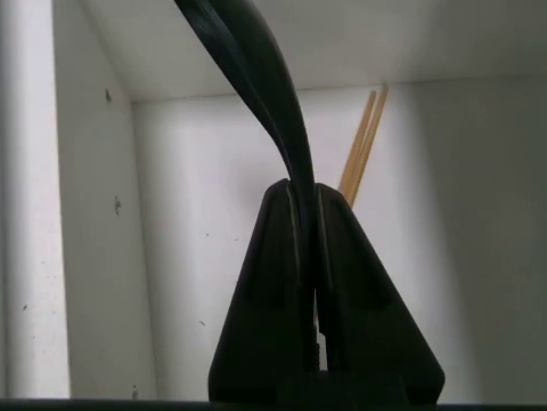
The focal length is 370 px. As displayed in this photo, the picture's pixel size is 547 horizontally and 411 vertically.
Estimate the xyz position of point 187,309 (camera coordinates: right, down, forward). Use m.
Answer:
(-0.058, 0.071, 0.253)

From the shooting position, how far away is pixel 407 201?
0.286m

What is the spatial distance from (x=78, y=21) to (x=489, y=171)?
304 mm

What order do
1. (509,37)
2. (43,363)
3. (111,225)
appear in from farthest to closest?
(509,37) → (111,225) → (43,363)

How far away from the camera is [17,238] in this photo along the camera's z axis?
0.133 meters

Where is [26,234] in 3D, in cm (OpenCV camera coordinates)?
(-9.0, 1.1, 13.5)

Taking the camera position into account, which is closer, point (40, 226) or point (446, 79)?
point (40, 226)

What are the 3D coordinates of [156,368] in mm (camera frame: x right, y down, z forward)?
(-77, 108, 246)

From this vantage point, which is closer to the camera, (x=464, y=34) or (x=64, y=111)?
(x=64, y=111)

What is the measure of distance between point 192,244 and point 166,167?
0.195 feet

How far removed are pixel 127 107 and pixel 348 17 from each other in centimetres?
15.8

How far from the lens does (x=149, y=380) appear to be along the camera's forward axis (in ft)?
0.751

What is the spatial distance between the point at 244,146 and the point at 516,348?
252 millimetres

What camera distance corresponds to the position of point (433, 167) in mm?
294

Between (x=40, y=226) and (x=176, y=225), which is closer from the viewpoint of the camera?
(x=40, y=226)

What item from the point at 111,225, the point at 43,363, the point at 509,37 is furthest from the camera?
the point at 509,37

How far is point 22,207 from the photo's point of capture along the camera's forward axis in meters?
0.136

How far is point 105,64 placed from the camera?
0.724 ft

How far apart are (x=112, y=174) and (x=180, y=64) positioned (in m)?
0.085

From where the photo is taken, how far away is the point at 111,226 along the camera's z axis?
7.81 inches

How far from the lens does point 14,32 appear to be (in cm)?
14.5

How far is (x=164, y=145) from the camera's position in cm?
27.2

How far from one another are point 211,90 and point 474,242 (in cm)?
23.2
